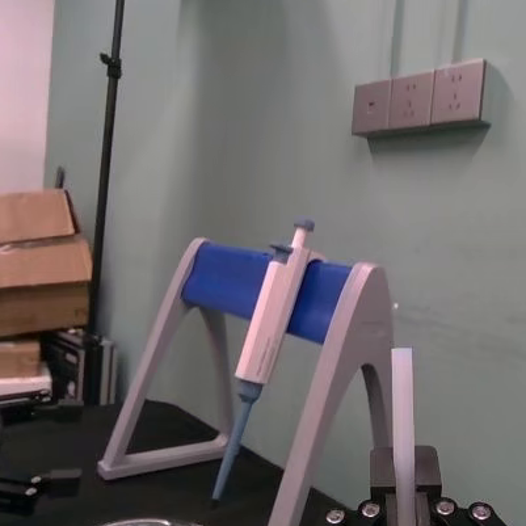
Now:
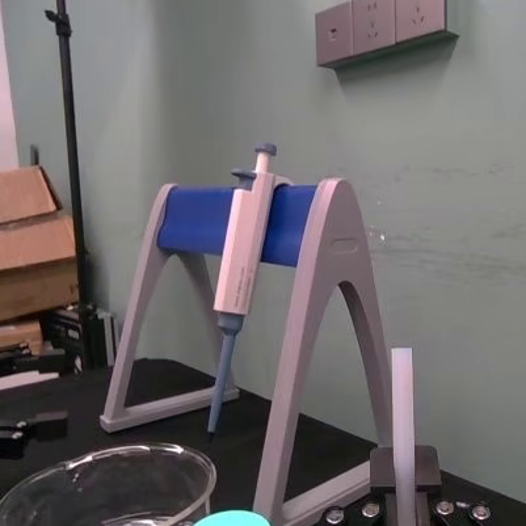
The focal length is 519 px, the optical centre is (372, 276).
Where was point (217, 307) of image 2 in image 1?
[238, 374]
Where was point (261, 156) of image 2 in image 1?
[299, 231]
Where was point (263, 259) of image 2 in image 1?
[288, 330]
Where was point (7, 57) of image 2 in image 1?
[50, 81]
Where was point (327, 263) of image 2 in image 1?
[353, 345]
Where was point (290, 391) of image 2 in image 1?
[304, 467]
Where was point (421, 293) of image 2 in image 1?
[429, 365]
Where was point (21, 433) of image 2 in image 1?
[35, 489]
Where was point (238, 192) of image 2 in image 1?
[273, 264]
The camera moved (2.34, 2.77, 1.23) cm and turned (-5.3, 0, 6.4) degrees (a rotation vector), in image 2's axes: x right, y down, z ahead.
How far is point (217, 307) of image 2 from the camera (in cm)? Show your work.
In image 1: (238, 374)
Lens distortion: small
Corrected for the turn = (238, 374) rotated by (5.3, 0, -6.4) degrees = (249, 339)
Parallax in x = 249 - 217 = 32 px
Pixels from centre = 249 - 372 = -123 px
Depth = (focal length · move right - pixels from centre · move ahead) / parallax = (519 · 2.34 - (-123) · 1.23) / 32 = (1214.46 - (-151.29)) / 32 = 1365.75 / 32 = 42.7 cm
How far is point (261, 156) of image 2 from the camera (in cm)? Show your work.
In image 1: (299, 231)
Lens distortion: small
Corrected for the turn = (299, 231) rotated by (5.3, 0, -6.4) degrees = (291, 191)
Parallax in y = 191 - 156 = 35 px
Pixels from centre = 191 - 276 = -85 px
Depth = (focal length · move down - pixels from centre · move ahead) / parallax = (519 · 2.77 - (-85) · 1.23) / 35 = (1437.63 - (-104.55)) / 35 = 1542.18 / 35 = 44.1 cm
